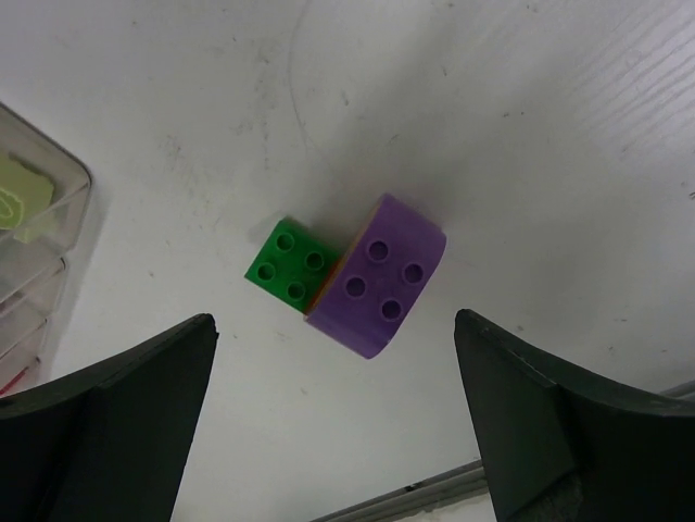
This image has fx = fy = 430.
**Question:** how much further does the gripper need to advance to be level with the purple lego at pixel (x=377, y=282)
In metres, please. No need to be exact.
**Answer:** 0.02 metres

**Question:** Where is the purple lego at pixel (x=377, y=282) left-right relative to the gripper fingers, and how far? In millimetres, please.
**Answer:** 16 millimetres right

